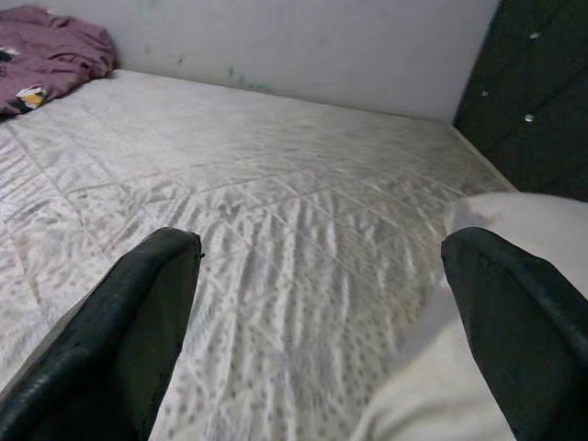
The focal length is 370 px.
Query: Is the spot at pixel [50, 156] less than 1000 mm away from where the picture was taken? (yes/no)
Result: Yes
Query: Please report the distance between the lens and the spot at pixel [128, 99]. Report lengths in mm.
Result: 1062 mm
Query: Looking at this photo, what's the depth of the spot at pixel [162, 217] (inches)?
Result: 24.7 in
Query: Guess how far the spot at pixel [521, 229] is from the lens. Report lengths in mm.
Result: 487 mm
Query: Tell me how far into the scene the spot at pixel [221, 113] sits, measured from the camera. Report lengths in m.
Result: 1.085 m
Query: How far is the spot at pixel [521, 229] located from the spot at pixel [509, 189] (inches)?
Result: 20.5 in
